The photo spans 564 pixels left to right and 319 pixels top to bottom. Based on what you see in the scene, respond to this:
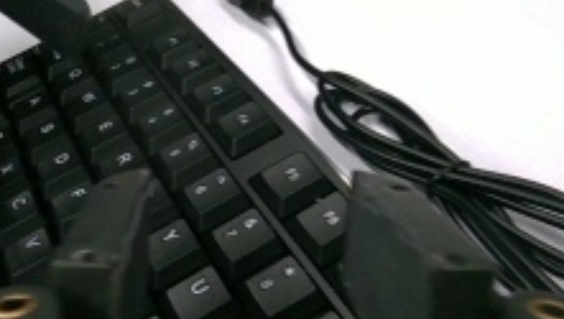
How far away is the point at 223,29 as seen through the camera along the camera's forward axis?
0.257 metres

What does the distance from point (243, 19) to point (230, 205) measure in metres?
0.126

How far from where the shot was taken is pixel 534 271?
0.154m

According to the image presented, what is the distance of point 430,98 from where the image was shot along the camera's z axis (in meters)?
0.214

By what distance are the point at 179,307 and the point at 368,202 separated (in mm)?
72

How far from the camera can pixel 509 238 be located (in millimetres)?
162

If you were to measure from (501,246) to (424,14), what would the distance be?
123mm

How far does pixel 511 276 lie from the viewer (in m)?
0.159

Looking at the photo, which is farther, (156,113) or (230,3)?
(230,3)

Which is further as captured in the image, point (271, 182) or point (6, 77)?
point (6, 77)

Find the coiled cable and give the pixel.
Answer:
(483, 210)

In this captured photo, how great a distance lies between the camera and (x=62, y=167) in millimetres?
182

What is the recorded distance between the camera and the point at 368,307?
90 mm

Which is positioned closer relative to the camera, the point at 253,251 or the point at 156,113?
the point at 253,251

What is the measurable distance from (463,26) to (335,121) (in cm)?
7.4

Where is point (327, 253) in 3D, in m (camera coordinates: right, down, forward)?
(0.011, 0.025, 0.150)

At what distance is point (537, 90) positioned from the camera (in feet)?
0.695

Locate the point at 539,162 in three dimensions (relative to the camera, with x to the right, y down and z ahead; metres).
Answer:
(0.080, 0.001, 0.191)
